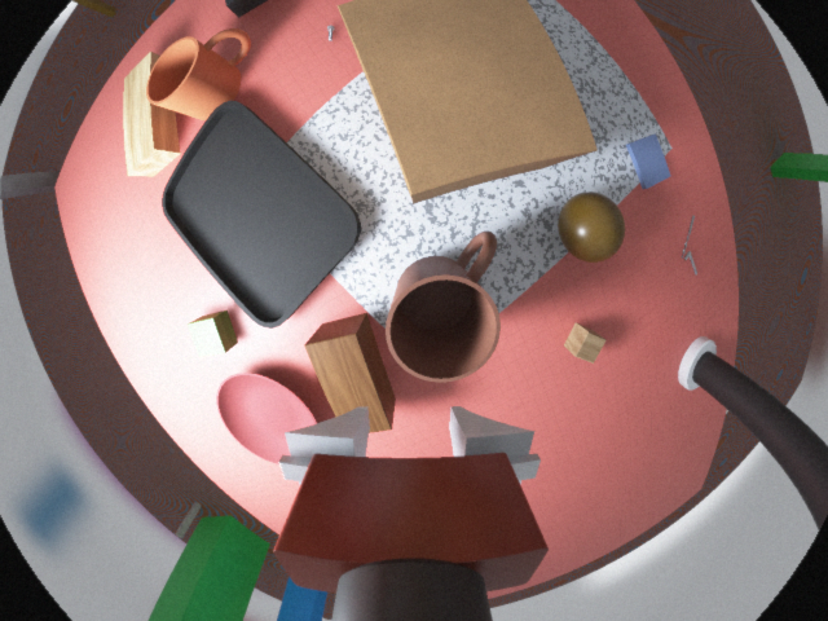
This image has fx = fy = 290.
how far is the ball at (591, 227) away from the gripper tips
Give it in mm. 200 mm
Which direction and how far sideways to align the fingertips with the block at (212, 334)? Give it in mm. 218 mm left
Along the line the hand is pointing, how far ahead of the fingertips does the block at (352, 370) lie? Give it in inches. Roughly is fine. 3 in
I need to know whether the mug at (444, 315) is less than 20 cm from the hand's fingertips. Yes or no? Yes
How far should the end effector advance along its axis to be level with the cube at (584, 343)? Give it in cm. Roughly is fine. 10 cm
